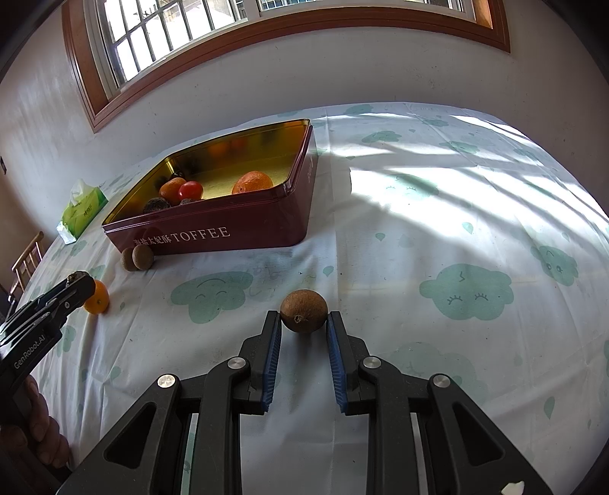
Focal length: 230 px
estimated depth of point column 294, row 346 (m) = 0.124
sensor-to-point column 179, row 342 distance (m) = 0.138
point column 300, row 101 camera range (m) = 0.547
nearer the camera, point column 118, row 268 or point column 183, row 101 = point column 118, row 268
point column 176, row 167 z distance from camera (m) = 0.317
